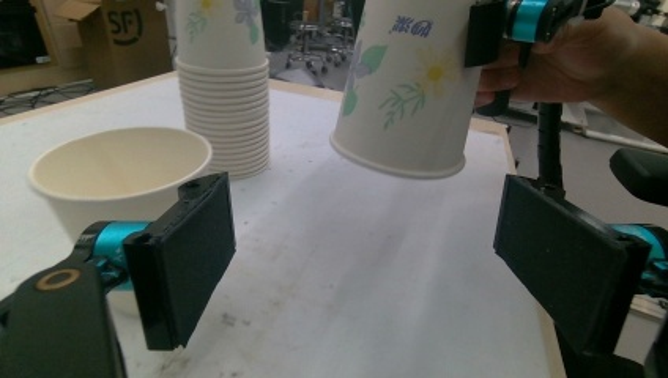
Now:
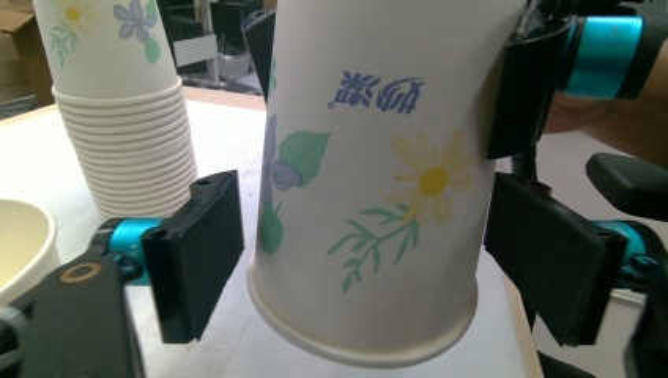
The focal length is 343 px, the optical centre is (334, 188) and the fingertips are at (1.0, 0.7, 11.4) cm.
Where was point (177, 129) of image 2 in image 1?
[261, 99]
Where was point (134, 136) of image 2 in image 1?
[233, 100]
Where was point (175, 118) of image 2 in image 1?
[261, 90]
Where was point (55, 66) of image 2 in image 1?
[185, 43]
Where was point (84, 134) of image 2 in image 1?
[197, 96]
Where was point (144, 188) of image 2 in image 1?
[234, 143]
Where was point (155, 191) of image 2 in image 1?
[241, 147]
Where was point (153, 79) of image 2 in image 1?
[251, 56]
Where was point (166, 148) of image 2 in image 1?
[252, 113]
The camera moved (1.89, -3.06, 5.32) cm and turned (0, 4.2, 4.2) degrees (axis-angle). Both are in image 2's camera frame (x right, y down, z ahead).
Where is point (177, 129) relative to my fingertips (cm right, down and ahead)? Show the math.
In image 1: (261, 99)
Lens distortion: small
With the camera's turn undone = (261, 99) rotated by (0, -4.2, -4.2) degrees = (228, 104)
Parallax in x = 228 - 177 = 51 px
Pixels from centre = 228 - 334 = -106 px
Depth = (focal length * move right - pixels from centre * move ahead) / parallax = (343 * 1.89 - (-106) * 5.32) / 51 = (648.27 - (-563.92)) / 51 = 1212.19 / 51 = 23.8 cm
Right of the camera = (x - centre x) * depth / focal length = (177 - 334) * 23.8 / 343 = -10.9 cm
Down from the camera = (y - centre y) * depth / focal length = (129 - 188) * 23.8 / 343 = -4.1 cm
From the fingertips = (right, down, depth) - fingertips = (-10.9, -4.1, 23.8) - (1.0, 0.7, 11.4) = (-11.9, -4.8, 12.4) cm
Would closing now pinch that exact spot? no
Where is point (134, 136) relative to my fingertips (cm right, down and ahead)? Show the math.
In image 1: (233, 100)
Lens distortion: small
With the camera's turn undone = (233, 100) rotated by (0, -4.2, -4.2) degrees = (199, 107)
Parallax in x = 199 - 134 = 65 px
Pixels from centre = 199 - 334 = -135 px
Depth = (focal length * move right - pixels from centre * move ahead) / parallax = (343 * 1.89 - (-135) * 5.32) / 65 = (648.27 - (-718.2)) / 65 = 1366.47 / 65 = 21.0 cm
Right of the camera = (x - centre x) * depth / focal length = (134 - 334) * 21.0 / 343 = -12.2 cm
Down from the camera = (y - centre y) * depth / focal length = (136 - 188) * 21.0 / 343 = -3.2 cm
From the fingertips = (right, down, depth) - fingertips = (-12.2, -3.2, 21.0) - (1.0, 0.7, 11.4) = (-13.2, -3.9, 9.6) cm
Would closing now pinch that exact spot? no
